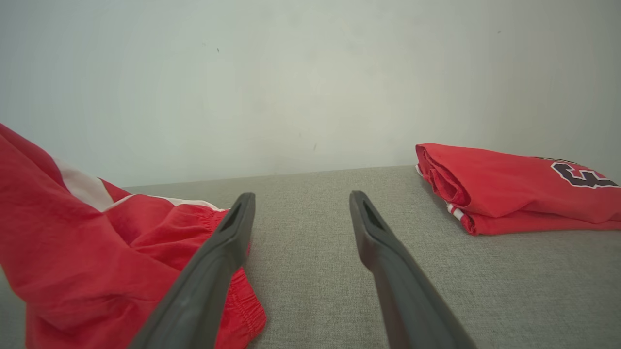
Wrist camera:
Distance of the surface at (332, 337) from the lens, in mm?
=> 175 mm
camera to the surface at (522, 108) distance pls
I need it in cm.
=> 46.9 cm
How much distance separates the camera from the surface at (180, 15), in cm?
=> 49.1 cm
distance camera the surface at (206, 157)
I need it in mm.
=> 630 mm
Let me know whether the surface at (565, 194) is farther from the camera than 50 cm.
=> no
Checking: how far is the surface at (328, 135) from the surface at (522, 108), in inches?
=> 15.9 in
